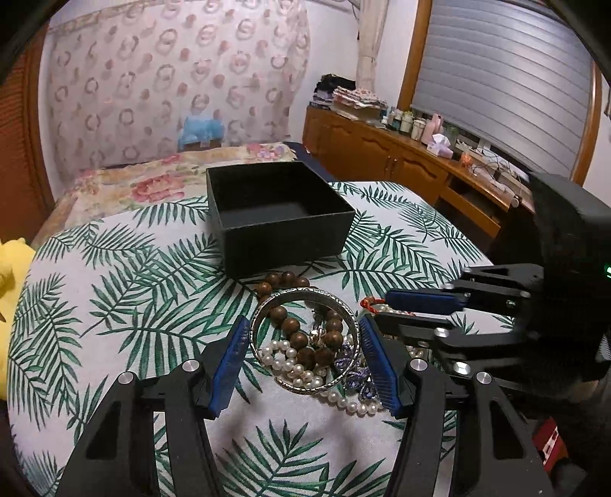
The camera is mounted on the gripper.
Distance (the spot at pixel x=349, y=170, the spot at pixel x=401, y=239) (cm) ... 154.2
the spot at pixel x=387, y=225 z-depth (cm) ... 32.3
the spot at pixel x=349, y=170 depth from viewpoint (cm) ... 168.3
the spot at pixel x=401, y=239 depth from viewpoint (cm) ... 30.3
straight-line distance the spot at pixel x=212, y=307 to the spot at pixel x=175, y=202 (cm) ... 18.3
depth reading for the spot at pixel x=175, y=202 (cm) ... 28.2
camera-to-spot at pixel x=212, y=307 distance (cm) ... 18.4
3D dist the spot at pixel x=254, y=213 to the spot at pixel x=387, y=225 (cm) ... 18.5
